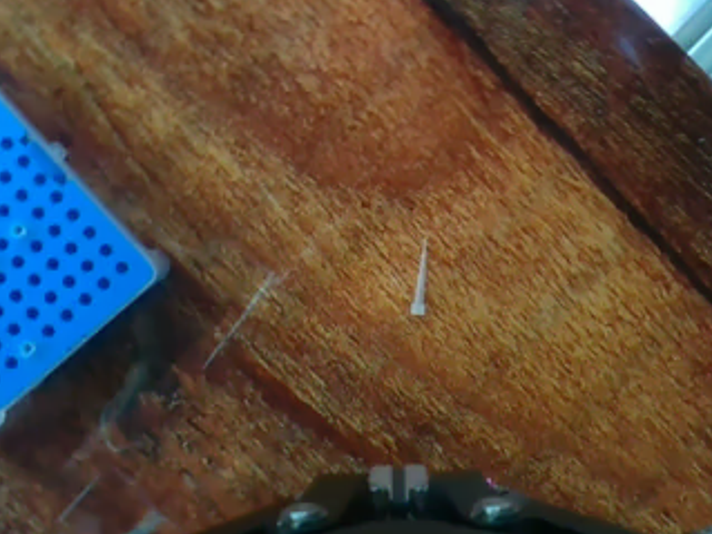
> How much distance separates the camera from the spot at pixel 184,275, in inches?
16.5
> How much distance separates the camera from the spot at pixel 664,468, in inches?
16.5
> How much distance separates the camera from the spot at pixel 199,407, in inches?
16.6
